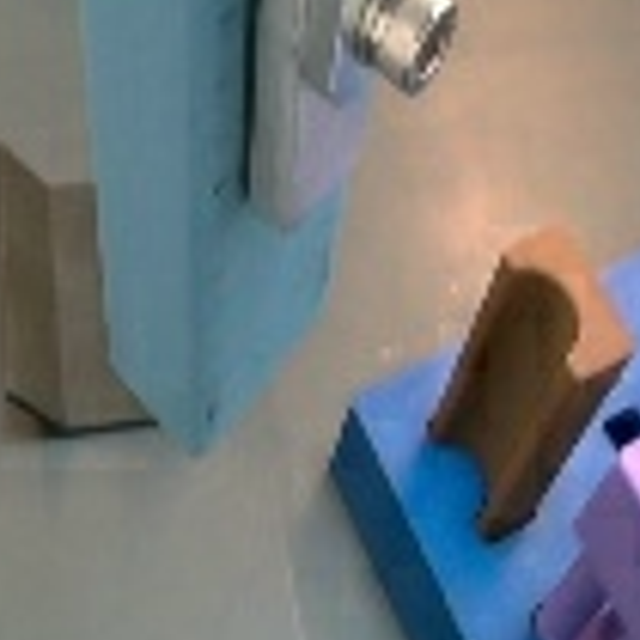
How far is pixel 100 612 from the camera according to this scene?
433mm

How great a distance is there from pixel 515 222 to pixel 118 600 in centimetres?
29.7

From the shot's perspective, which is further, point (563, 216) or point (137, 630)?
point (563, 216)

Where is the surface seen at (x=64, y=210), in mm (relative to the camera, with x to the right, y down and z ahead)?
(-144, -46, 520)

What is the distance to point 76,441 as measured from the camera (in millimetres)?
468

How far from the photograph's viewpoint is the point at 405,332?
54.0cm

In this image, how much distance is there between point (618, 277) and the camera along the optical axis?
0.52m

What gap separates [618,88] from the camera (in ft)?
2.18

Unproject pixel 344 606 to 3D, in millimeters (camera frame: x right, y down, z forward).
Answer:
(10, 102, 461)

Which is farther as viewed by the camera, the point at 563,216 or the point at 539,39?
the point at 539,39

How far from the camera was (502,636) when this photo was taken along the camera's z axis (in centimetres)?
41.8

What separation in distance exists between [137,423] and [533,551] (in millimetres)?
192

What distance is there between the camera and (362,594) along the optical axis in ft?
1.53

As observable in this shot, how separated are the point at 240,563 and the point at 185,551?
0.087ft

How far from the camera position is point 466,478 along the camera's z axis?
448 mm

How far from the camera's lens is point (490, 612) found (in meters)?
0.42

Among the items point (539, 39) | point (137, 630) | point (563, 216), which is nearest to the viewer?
point (137, 630)

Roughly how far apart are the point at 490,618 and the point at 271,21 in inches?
13.05

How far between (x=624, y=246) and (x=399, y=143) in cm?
14.2

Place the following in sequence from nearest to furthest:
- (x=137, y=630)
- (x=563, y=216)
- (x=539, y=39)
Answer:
(x=137, y=630)
(x=563, y=216)
(x=539, y=39)

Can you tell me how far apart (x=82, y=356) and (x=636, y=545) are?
0.886 feet

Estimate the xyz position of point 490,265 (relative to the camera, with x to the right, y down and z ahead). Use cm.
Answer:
(9.7, -2.5, 57.5)
